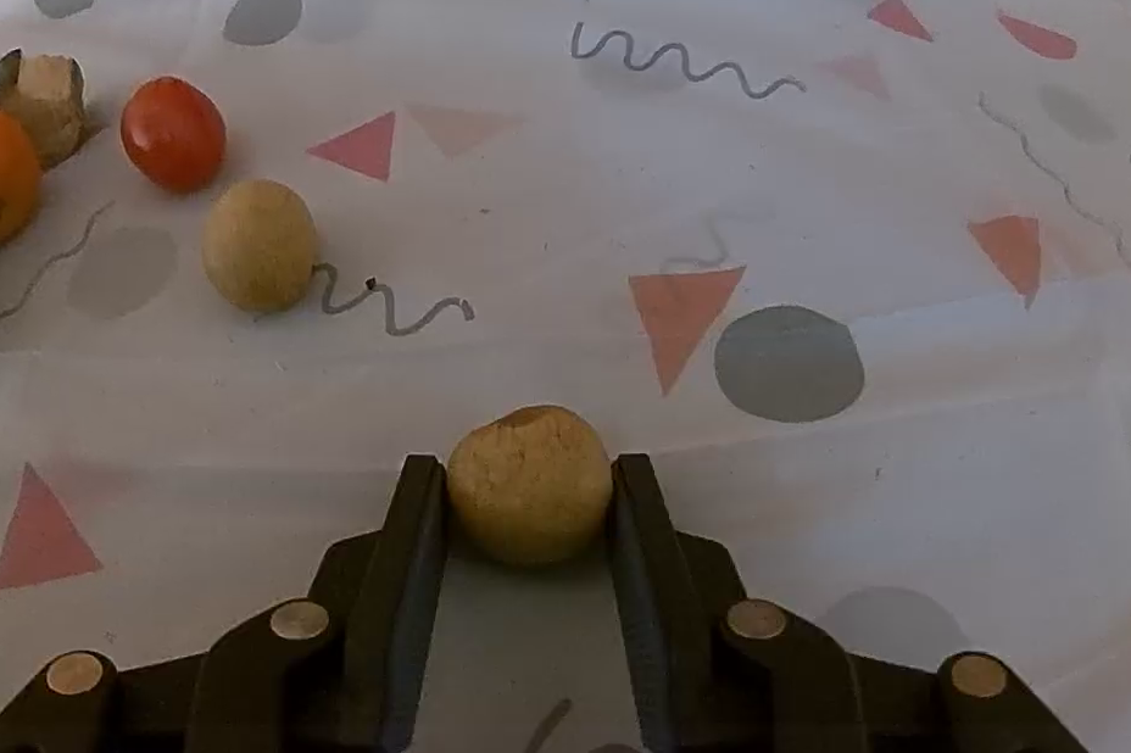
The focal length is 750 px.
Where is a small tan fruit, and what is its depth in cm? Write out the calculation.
Location: (528, 485)
Edges: (455, 513), (611, 464)
Apparent size = sqrt((611 - 455)**2 + (513 - 464)**2) = 164 px
Physical size ~ 2.5 cm
Distance from the camera = focal length * physical size / apparent size = 750 * 2.5 / 164 = 11.4 cm
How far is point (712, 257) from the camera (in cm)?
15.8
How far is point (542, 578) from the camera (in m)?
0.11
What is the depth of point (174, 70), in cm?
22.2
